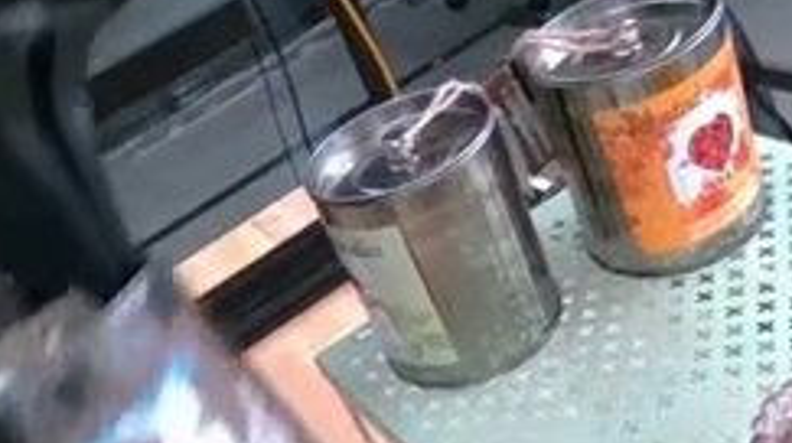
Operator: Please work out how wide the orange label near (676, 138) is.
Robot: approx. 54mm
